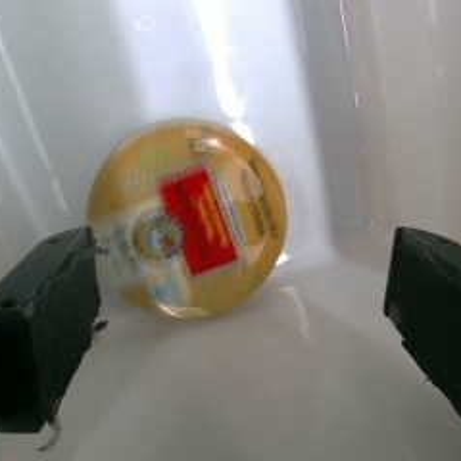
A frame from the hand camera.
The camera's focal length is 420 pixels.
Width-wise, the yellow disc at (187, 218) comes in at 7.2 cm.
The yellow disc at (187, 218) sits 15.0 cm from the camera.
